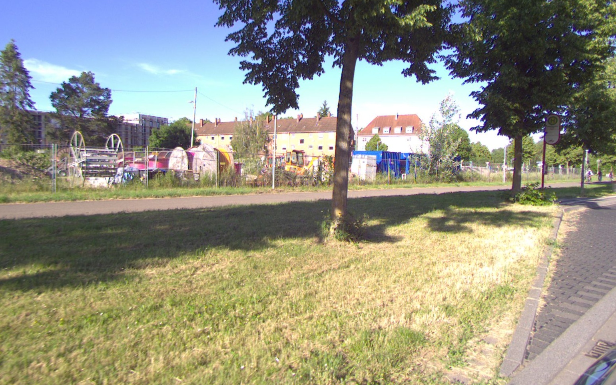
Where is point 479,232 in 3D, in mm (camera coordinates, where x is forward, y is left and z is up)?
(8568, -3514, -790)

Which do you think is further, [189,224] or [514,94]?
[514,94]

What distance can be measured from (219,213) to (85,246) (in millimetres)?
4130

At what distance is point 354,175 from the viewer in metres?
25.7

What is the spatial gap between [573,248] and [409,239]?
9.41 feet

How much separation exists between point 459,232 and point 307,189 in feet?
40.6

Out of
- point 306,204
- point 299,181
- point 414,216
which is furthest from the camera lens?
point 299,181

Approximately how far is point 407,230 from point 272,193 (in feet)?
31.6

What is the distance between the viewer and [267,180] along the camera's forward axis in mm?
21023

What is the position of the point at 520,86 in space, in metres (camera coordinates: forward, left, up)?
(14.07, -7.21, 3.50)

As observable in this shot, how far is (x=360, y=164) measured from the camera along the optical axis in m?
30.0

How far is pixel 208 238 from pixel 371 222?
164 inches

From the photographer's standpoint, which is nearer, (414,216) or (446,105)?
(414,216)

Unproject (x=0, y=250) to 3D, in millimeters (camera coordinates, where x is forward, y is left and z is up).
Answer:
(6108, 5008, -912)

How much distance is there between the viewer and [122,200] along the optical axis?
13.0m

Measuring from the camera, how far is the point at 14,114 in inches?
2221

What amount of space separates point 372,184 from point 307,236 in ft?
57.0

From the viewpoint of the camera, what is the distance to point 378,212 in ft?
38.9

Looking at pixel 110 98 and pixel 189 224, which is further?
pixel 110 98

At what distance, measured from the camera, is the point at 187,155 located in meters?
22.8

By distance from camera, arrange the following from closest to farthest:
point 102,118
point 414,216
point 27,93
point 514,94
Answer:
point 414,216 < point 514,94 < point 27,93 < point 102,118

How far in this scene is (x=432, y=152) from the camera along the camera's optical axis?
33.3 meters

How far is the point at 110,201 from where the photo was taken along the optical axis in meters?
12.8
